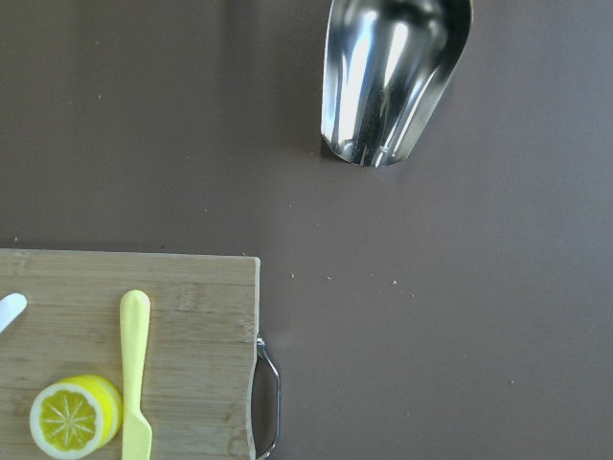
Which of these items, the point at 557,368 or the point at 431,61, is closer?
the point at 431,61

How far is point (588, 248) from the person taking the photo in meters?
0.344

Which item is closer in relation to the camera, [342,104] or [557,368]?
[342,104]

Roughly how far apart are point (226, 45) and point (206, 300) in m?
0.200

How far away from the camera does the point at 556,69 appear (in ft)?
1.113

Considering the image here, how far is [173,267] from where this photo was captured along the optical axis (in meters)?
0.340

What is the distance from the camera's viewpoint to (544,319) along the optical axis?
0.347 meters

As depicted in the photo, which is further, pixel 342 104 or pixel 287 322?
pixel 287 322

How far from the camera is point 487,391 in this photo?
35.1cm

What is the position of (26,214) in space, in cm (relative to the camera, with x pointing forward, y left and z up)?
(35.9, 22.9, 1.2)

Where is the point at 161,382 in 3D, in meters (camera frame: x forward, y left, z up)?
(0.343, 0.113, -0.120)

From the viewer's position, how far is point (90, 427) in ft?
1.068

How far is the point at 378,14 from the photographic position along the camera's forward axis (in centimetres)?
31.8

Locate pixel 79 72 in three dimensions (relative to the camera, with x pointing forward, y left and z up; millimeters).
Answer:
(353, 183, 125)

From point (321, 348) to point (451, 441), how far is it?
0.128 m

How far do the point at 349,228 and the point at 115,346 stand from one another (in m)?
0.203

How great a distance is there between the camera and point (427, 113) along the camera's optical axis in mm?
321

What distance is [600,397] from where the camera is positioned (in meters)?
0.348

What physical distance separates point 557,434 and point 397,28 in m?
0.337

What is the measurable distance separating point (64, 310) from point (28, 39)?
0.717 feet

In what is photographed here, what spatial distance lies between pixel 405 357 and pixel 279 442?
12.3 cm
